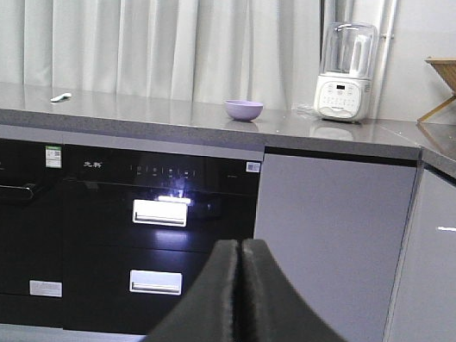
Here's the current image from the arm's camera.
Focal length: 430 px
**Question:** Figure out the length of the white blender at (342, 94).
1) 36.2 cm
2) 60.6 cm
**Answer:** 1

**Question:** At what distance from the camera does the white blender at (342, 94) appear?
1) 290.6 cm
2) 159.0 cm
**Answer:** 2

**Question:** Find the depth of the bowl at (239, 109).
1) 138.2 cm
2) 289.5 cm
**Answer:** 1

